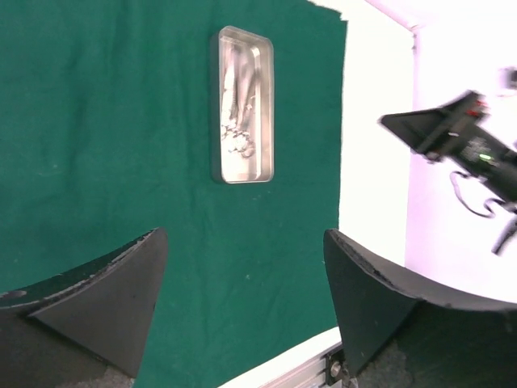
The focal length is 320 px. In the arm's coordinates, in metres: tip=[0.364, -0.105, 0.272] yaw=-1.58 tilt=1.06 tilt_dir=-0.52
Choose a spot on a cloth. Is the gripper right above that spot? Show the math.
Cloth: at (105, 104)
Spot straight below the gripper: (100, 209)
Error right in the picture: about 0.005 m
Error up in the picture: about 0.111 m
Picture right, in the arm's axes = (cos(yaw), sin(yaw)) = (cos(-1.58), sin(-1.58)) = (-0.009, -1.000)
Picture up, in the arm's axes = (-sin(yaw), cos(yaw)) = (1.000, -0.009)
Move = error right * picture right + error up * picture up = 0.005 * (-0.009, -1.000) + 0.111 * (1.000, -0.009) = (0.111, -0.006) m
Goal = tip + move = (0.364, -0.105) + (0.111, -0.006) = (0.475, -0.111) m
Distance to move = sqrt(0.111^2 + (-0.006)^2) = 0.111 m
Lined up (within 0.02 m)? 0.111 >= 0.02, so no
